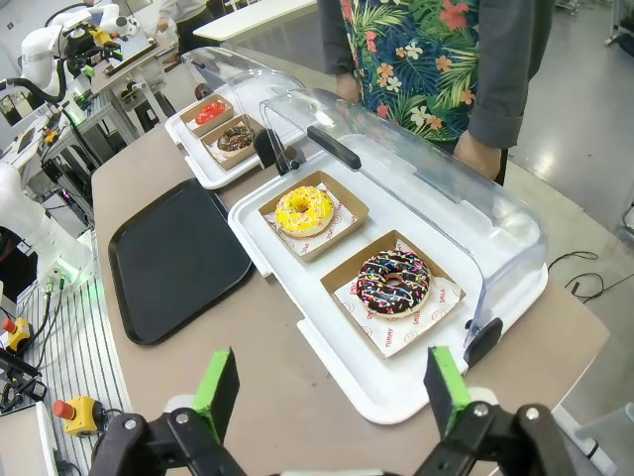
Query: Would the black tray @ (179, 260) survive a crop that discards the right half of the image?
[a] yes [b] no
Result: [a]
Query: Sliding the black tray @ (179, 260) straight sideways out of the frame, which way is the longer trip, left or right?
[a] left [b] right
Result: [b]
